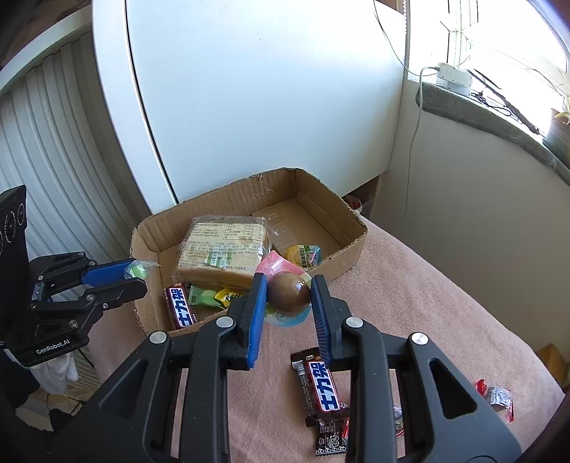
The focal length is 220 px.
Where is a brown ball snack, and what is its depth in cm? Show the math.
Location: (288, 291)
Edges: (273, 308), (302, 279)
Size in pixels = √((302 − 273)² + (308 − 279)²) = 41 px
Physical size ≈ 2.3 cm
Distance = focal length × physical size ÷ size in pixels = 220 × 2.3 ÷ 41 = 12.3 cm
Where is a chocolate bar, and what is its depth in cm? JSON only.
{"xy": [182, 315], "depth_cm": 19.8}
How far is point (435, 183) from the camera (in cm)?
51.0
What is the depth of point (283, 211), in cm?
34.0
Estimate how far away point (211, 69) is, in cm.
21.3
